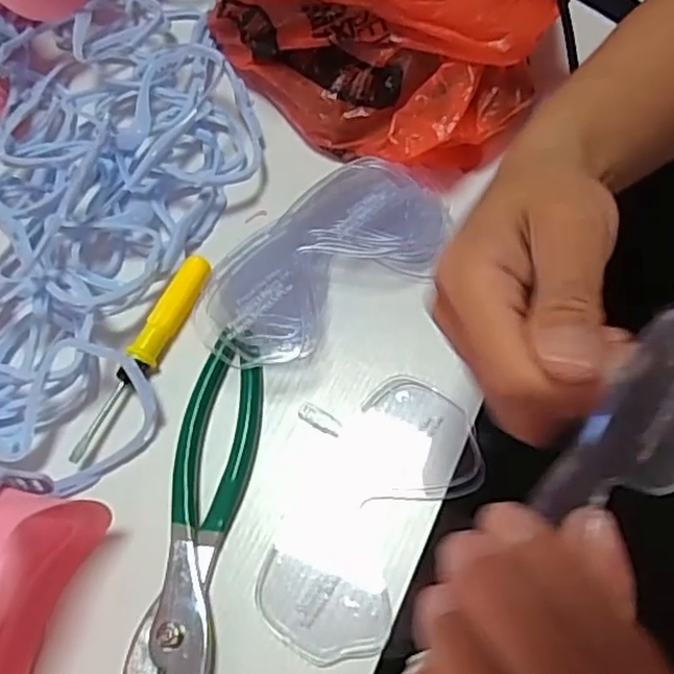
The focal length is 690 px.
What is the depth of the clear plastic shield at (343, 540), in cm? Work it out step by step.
Opposite edges: (440, 391), (292, 650)
Actual size across the line of sight ~ 14.8 cm
Size in pixels = sqrt((440 - 292)**2 + (650 - 391)**2) = 298 px
Distance = focal length * actual size / size in pixels = 690 * 14.8 / 298 = 34.3 cm
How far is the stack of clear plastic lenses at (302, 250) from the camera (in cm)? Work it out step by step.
Opposite edges: (215, 344), (439, 195)
Actual size across the line of sight ~ 15.5 cm
Size in pixels = sqrt((439 - 215)**2 + (344 - 195)**2) = 269 px
Distance = focal length * actual size / size in pixels = 690 * 15.5 / 269 = 39.8 cm
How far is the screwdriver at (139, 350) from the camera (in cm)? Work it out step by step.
Opposite edges: (203, 256), (78, 464)
Actual size across the line of sight ~ 13.5 cm
Size in pixels = sqrt((203 - 78)**2 + (464 - 256)**2) = 243 px
Distance = focal length * actual size / size in pixels = 690 * 13.5 / 243 = 38.3 cm
